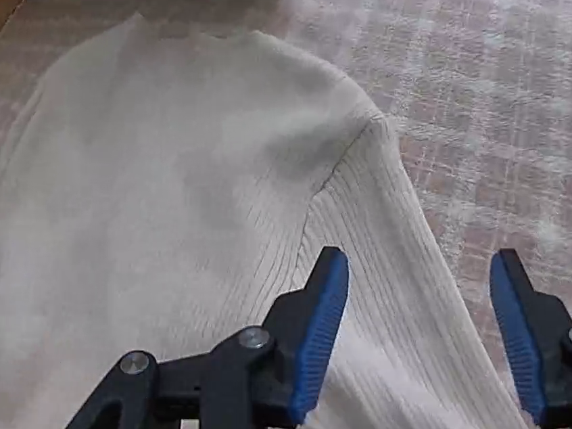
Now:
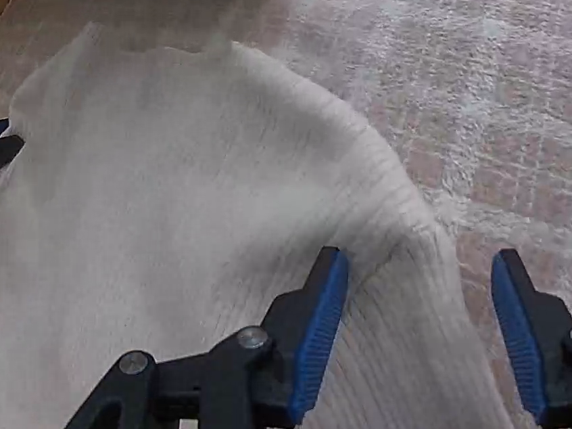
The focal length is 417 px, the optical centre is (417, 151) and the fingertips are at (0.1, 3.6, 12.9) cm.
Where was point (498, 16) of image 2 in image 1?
[428, 17]
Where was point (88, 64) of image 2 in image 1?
[131, 45]
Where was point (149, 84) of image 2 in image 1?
[186, 59]
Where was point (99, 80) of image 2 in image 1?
[140, 59]
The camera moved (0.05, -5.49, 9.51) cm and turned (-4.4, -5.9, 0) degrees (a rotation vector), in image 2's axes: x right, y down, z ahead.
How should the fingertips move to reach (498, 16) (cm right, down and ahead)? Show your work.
Match in image 1: (428, 17)
Lens distortion: small
Without the rotation = (428, 17) rotated by (4.4, 5.9, 0) degrees = (472, -21)
Disparity in y = -21 − 16 = -37 px
Pixels from centre = -21 − 151 = -172 px
Depth = (focal length × move down − pixels from centre × move ahead) / disparity = (417 × (-5.49) − (-172) × 9.51) / (-37) = (-2289.33 − (-1635.72)) / (-37) = -653.61 / (-37) = 17.7 cm
Right of the camera ≈ 3.6 cm
Down from the camera ≈ -6.0 cm
Offset = (right, down, depth) − fingertips = (3.6, -6.0, 17.7) − (0.1, 3.6, 12.9) = (3.5, -9.6, 4.8) cm
Between the fingers? no
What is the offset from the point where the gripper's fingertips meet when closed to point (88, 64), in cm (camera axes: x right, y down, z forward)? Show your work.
Match in image 1: (131, 45)
Lens distortion: too large to triangulate
Depth by eye ≈ 20.9 cm
Right of the camera ≈ -22.0 cm
Down from the camera ≈ -5.8 cm
Offset = (right, down, depth) − fingertips = (-22.0, -5.8, 20.9) − (0.1, 3.6, 12.9) = (-22.1, -9.4, 8.0) cm
Between the fingers? no
